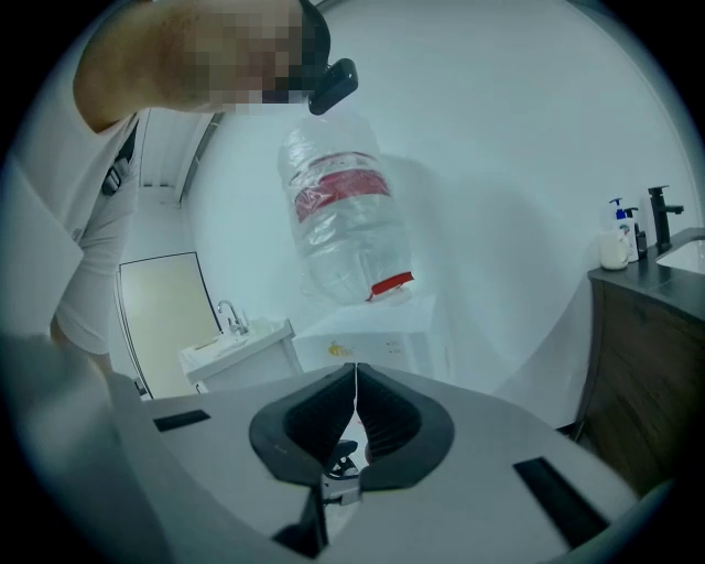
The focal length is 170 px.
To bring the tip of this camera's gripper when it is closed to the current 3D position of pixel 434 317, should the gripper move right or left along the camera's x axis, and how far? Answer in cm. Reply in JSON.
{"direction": "right", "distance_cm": 13.2}

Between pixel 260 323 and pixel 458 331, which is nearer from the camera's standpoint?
pixel 458 331

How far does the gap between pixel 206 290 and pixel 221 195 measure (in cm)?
104.6

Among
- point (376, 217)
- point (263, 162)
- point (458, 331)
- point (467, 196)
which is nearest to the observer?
point (376, 217)

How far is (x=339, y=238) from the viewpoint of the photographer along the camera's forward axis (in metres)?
0.283

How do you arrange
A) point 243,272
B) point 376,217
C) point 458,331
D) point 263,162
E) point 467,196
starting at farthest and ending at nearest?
point 243,272
point 263,162
point 458,331
point 467,196
point 376,217

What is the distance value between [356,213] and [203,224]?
1.837 metres

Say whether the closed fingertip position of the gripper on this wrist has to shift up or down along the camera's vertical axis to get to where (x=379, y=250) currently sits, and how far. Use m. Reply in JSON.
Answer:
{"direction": "up", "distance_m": 0.106}

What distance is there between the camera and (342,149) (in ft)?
0.902

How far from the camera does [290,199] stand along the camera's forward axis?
332 millimetres

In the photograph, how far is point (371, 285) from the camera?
0.300 meters

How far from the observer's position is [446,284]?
1.403ft

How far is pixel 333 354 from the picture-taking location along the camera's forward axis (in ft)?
0.932

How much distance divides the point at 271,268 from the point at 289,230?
0.755 ft

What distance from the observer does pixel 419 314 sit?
9.73 inches

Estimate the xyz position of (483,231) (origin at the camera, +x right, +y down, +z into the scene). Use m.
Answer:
(0.334, -0.127, 0.359)

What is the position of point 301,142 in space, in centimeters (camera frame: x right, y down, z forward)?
(-11.4, -29.8, 28.9)

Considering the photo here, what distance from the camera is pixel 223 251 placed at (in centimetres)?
106.8

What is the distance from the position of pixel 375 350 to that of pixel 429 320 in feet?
0.299

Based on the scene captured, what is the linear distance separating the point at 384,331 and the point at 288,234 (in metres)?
0.634

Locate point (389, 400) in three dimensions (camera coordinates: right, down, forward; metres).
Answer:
(0.018, 0.060, 0.073)

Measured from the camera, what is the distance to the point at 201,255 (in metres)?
1.384

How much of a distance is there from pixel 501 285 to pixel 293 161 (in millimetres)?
589

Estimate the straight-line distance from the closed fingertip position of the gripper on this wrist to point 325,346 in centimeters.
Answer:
20.1

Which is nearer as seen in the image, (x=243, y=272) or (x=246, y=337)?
(x=246, y=337)

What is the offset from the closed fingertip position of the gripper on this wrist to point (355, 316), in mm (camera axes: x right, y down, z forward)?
(9, 16, 210)

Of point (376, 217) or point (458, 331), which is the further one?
point (458, 331)
